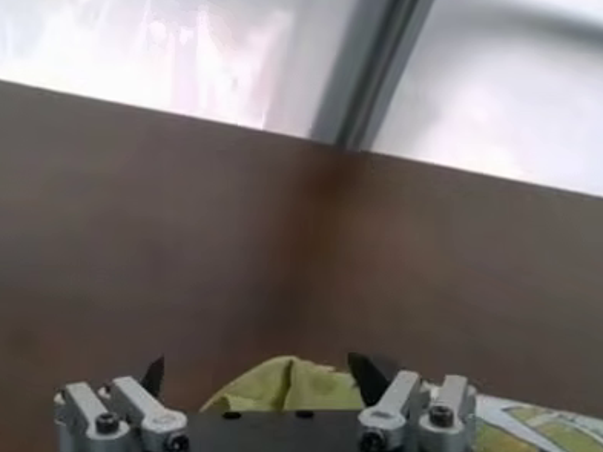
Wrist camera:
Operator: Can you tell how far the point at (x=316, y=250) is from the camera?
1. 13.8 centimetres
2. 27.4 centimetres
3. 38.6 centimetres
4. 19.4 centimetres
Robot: 3
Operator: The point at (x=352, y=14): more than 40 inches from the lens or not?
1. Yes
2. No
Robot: 2
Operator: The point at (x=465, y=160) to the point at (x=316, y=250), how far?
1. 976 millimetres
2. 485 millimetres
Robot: 2
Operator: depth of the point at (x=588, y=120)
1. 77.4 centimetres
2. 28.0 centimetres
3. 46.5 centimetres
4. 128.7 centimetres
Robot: 1
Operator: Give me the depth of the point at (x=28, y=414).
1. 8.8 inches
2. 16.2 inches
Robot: 1
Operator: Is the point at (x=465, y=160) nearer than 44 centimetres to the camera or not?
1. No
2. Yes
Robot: 1
